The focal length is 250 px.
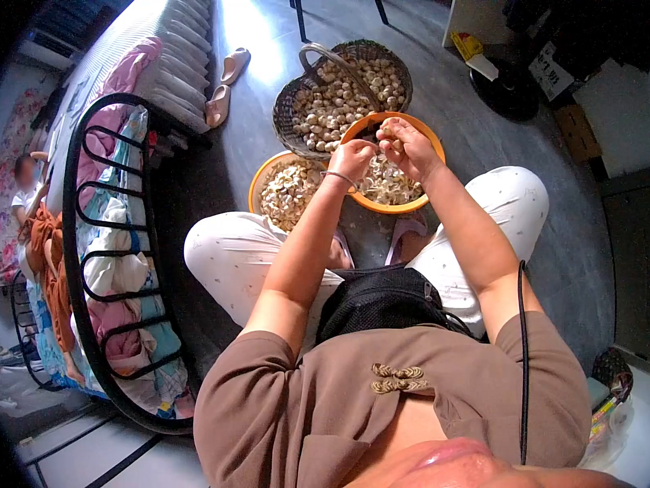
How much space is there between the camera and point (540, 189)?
30.4cm

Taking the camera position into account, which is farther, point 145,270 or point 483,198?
point 145,270

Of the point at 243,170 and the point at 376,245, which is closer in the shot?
the point at 376,245

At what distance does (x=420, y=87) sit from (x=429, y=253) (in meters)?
0.786

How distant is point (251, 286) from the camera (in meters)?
0.425

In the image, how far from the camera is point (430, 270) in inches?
16.98

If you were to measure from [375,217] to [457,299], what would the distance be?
1.585ft

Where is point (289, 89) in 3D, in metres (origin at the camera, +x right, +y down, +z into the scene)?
(-0.137, -0.547, 0.762)

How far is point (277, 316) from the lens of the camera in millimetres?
324

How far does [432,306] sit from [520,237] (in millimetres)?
197

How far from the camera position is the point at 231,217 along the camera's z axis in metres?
0.450

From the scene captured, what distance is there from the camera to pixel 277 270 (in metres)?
0.398

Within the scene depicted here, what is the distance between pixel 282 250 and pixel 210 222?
152 millimetres

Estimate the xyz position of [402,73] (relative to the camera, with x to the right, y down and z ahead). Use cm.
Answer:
(25.1, -59.1, 68.7)

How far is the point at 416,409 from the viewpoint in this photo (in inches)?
7.89

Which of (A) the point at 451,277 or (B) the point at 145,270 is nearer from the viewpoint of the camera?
(A) the point at 451,277

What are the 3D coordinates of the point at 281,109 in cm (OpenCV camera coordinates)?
(-15.8, -46.4, 76.9)

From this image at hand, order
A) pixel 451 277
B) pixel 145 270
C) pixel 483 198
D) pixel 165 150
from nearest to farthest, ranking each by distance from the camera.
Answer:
pixel 483 198 < pixel 451 277 < pixel 145 270 < pixel 165 150

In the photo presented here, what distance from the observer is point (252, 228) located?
1.493ft

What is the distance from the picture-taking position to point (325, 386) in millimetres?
215

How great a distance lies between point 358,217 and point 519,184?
580 millimetres

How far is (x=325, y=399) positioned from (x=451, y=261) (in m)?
0.330

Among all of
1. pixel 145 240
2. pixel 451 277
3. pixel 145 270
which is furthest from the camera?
pixel 145 240
